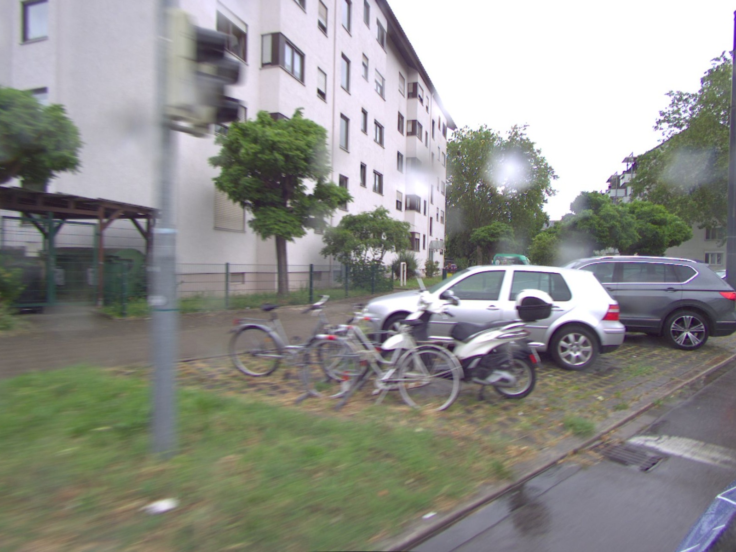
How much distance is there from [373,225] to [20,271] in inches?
468

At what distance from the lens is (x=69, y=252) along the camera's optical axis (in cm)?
1171

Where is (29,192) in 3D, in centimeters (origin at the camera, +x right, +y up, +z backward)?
(-1110, 263, -1485)

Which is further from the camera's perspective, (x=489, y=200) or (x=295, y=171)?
(x=489, y=200)

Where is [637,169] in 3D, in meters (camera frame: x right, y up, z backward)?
(29.14, 11.14, -49.43)

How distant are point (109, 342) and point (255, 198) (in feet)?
19.0

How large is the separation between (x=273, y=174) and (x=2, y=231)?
20.7ft

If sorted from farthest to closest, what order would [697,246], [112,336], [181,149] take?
[697,246]
[112,336]
[181,149]

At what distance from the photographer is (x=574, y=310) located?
6570mm

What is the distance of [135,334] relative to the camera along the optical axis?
7.58 meters

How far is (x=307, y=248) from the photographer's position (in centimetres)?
1838

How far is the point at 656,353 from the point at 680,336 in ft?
2.80

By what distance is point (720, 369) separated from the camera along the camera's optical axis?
874cm

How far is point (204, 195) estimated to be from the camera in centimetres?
1375

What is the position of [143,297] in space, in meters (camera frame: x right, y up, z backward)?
(-5.71, -0.54, -11.55)

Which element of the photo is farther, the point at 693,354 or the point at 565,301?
the point at 693,354

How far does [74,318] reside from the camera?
9227 mm

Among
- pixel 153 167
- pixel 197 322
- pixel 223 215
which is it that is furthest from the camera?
pixel 223 215

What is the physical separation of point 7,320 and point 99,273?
267 centimetres

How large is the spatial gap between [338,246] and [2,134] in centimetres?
1140

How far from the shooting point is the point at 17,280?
8.56 metres

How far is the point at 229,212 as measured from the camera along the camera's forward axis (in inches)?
590

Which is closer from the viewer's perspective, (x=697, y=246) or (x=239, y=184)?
(x=239, y=184)
